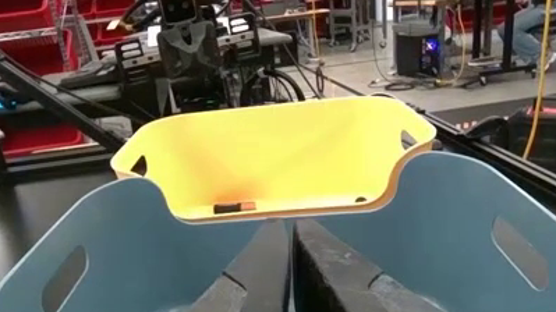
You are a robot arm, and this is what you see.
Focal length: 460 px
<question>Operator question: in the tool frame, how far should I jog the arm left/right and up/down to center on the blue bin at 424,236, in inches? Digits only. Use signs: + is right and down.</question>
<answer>[4.9, 4.5]</answer>
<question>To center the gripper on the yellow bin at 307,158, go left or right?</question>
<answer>right</answer>
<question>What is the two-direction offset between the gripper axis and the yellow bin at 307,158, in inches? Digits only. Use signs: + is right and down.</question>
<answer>[2.6, 5.1]</answer>
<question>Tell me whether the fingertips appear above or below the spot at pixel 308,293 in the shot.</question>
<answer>above</answer>
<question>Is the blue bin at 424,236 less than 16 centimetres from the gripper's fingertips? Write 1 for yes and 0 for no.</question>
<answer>0</answer>
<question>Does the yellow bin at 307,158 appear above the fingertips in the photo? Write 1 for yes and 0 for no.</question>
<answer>1</answer>
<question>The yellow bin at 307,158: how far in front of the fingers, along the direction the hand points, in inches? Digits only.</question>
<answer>16.1</answer>
